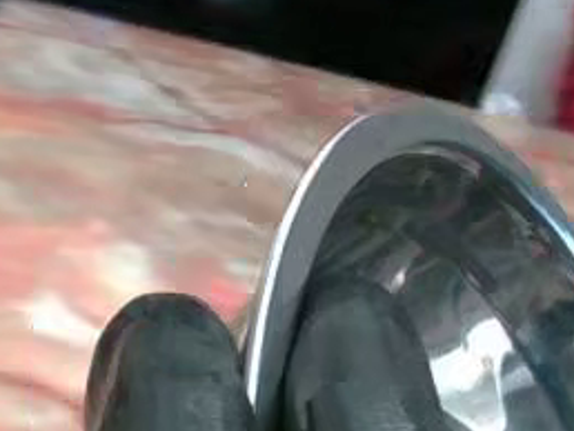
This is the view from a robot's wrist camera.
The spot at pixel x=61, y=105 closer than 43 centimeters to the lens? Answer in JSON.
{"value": false}
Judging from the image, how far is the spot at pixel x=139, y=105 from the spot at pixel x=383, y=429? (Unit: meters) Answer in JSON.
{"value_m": 0.644}
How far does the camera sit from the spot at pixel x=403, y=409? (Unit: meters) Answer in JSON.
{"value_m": 0.073}
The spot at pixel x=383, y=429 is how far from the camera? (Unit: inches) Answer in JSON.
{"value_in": 2.7}
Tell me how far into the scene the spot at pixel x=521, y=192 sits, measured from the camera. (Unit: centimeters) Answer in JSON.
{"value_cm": 16.5}
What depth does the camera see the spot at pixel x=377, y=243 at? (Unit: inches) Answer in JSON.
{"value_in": 6.2}
